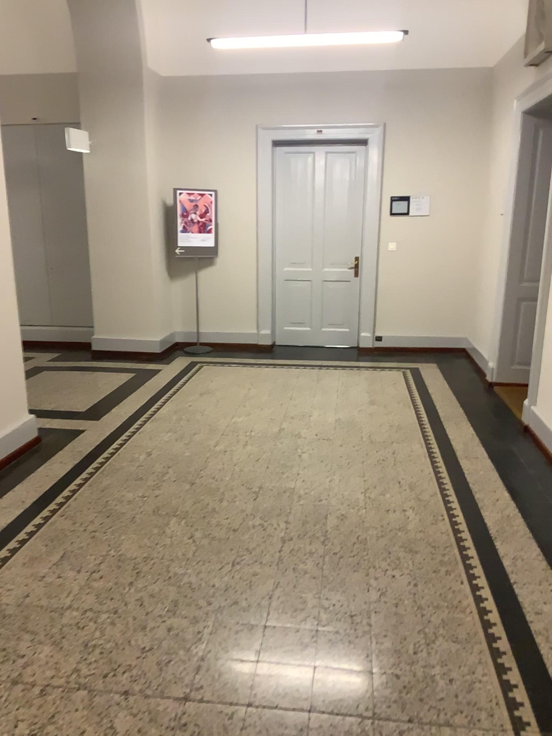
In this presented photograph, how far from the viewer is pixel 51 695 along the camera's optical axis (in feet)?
6.51

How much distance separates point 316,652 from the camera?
2.19m

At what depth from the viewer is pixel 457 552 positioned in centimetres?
283

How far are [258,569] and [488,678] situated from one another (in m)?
1.03

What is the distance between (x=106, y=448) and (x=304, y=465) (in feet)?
4.38

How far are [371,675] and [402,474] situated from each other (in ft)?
5.62

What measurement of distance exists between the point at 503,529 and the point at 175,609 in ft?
5.42

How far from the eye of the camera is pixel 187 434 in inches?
170

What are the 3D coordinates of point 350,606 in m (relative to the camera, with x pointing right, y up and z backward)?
(0.30, -0.99, -2.44)

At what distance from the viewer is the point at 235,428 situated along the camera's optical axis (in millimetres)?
4449

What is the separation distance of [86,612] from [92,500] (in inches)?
39.7

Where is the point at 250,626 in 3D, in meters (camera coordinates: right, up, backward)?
(-0.09, -1.02, -2.32)

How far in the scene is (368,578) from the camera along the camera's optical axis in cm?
263

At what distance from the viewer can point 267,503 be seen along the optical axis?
332cm

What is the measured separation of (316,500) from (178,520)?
0.76m

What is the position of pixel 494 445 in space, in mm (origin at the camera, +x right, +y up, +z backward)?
(1486, -580, -4121)

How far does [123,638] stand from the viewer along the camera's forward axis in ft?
7.40

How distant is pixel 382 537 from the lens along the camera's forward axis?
9.73ft
